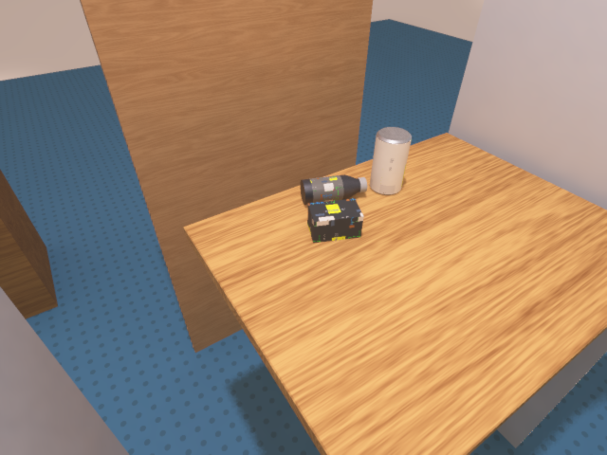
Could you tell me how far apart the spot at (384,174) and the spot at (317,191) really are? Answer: 139 mm.
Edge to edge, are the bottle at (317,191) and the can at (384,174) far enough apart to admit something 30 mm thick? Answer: No.
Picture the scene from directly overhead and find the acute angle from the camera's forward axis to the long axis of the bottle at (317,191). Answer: 77°.
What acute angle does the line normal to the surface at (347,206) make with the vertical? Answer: 0°.
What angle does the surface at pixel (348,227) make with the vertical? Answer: 0°.
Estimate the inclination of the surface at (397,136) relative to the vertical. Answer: 89°.
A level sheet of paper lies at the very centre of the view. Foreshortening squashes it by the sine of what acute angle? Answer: 40°.
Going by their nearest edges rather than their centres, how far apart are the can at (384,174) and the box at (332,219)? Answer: 101 mm.
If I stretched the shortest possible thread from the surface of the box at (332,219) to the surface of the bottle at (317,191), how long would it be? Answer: 45 mm.
